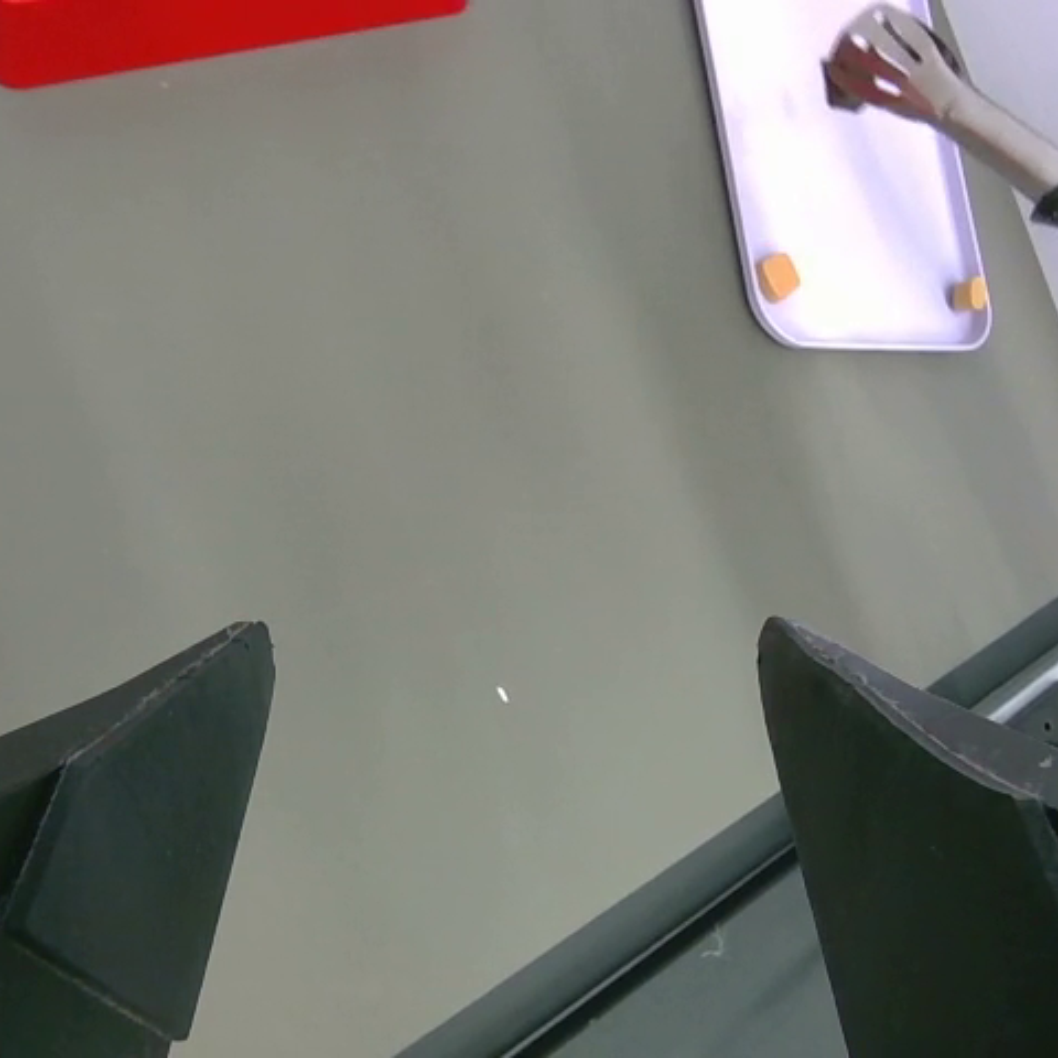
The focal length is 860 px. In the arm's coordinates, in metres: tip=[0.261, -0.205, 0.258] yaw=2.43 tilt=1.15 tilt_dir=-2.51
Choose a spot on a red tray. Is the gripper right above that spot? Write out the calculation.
Red tray: pixel (27, 42)
Spot straight below the gripper: (259, 691)
Gap right in the image ≈ -0.113 m
Gap up in the image ≈ 0.244 m
Image right, in the arm's axes = (cos(yaw), sin(yaw)) = (cos(2.43), sin(2.43)) = (-0.757, 0.653)
Image up, in the arm's axes = (-sin(yaw), cos(yaw)) = (-0.653, -0.757)
Move = gap right × image right + gap up × image up = -0.113 × (-0.757, 0.653) + 0.244 × (-0.653, -0.757) = (-0.074, -0.258) m
Target = tip + move = (0.261, -0.205) + (-0.074, -0.258) = (0.187, -0.463) m
Distance to move = √((-0.074)² + (-0.258)²) = 0.268 m
Lined up (within 0.02 m)? 0.268 ≥ 0.02, so no
